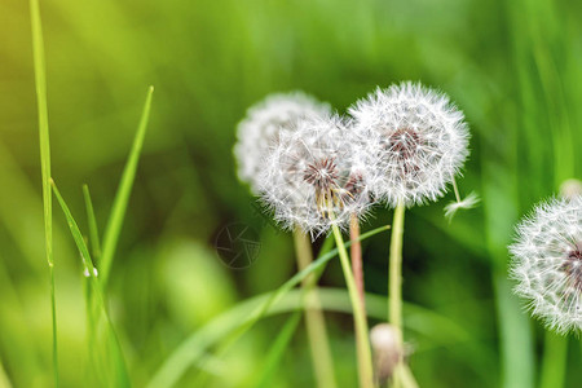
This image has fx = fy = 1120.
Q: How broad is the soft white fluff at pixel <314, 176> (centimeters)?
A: 4.1 centimeters
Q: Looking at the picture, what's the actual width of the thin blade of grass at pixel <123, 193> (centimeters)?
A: 0.4 centimeters
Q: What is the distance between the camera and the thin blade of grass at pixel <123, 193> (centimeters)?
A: 43.8 centimeters
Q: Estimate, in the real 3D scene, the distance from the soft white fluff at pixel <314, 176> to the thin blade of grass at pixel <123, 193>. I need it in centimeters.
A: 8.3 centimeters
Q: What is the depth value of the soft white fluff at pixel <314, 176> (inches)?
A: 15.8 inches
